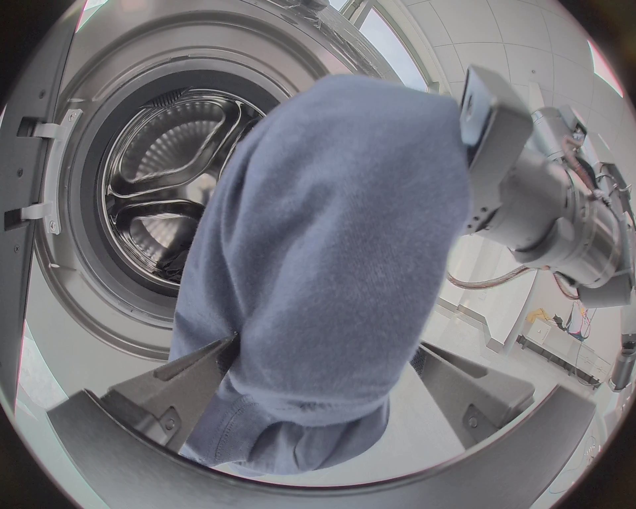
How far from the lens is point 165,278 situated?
0.208 m

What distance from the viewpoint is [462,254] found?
5.870 ft

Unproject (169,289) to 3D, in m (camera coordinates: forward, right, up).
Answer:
(0.193, -0.210, -0.050)

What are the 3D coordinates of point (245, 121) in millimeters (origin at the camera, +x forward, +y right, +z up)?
(372, -196, 362)

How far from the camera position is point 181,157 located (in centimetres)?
30.7

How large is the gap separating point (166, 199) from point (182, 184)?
0.055 meters

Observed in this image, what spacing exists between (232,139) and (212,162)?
82mm

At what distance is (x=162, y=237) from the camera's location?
1.160 feet

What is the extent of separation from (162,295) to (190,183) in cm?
29.8

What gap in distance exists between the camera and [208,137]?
1.080ft

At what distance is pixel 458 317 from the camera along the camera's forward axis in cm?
163.9

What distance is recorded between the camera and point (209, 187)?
1.217 ft

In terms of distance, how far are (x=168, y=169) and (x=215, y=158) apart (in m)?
0.120

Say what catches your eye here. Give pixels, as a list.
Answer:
- cloth (331, 251)

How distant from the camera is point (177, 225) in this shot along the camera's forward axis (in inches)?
14.26
